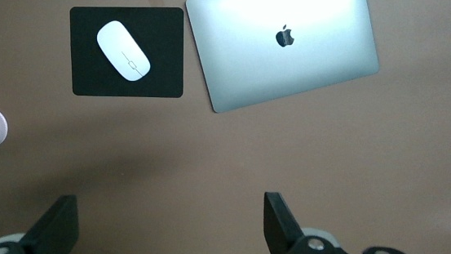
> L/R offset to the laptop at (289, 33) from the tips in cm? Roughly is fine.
18 cm to the right
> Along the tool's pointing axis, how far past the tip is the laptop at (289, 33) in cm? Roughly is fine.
About 40 cm
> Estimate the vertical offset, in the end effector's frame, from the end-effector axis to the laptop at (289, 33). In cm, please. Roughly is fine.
11 cm up
